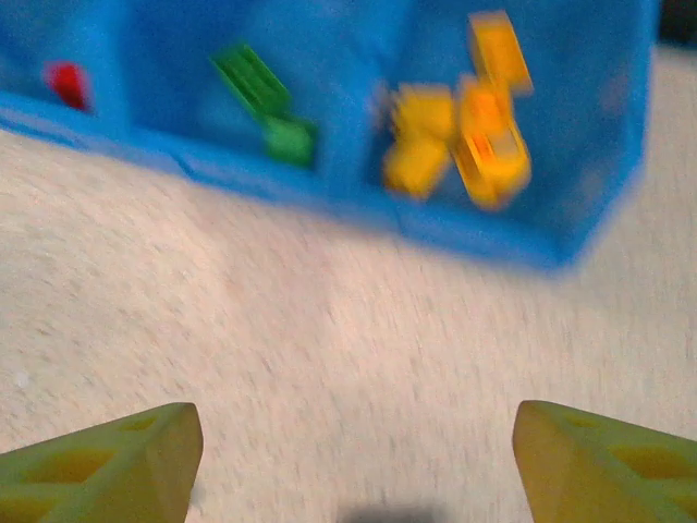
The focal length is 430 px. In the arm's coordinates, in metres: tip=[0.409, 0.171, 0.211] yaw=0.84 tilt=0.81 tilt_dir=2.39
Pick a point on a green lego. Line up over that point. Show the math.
Green lego: at (257, 87)
Spot straight below the gripper: (348, 422)
Error right in the image ≈ -0.069 m
Error up in the image ≈ 0.245 m
Image right, in the arm's axes = (cos(yaw), sin(yaw)) = (cos(0.84), sin(0.84)) = (0.667, 0.745)
Image up, in the arm's axes = (-sin(yaw), cos(yaw)) = (-0.745, 0.667)
Move = error right × image right + error up × image up = -0.069 × (0.667, 0.745) + 0.245 × (-0.745, 0.667) = (-0.229, 0.112) m
Target = tip + move = (0.409, 0.171) + (-0.229, 0.112) = (0.180, 0.283) m
Length of the move = √((-0.229)² + 0.112²) = 0.255 m
Lined up before the move (within 0.02 m)? 0.255 ≥ 0.02, so no
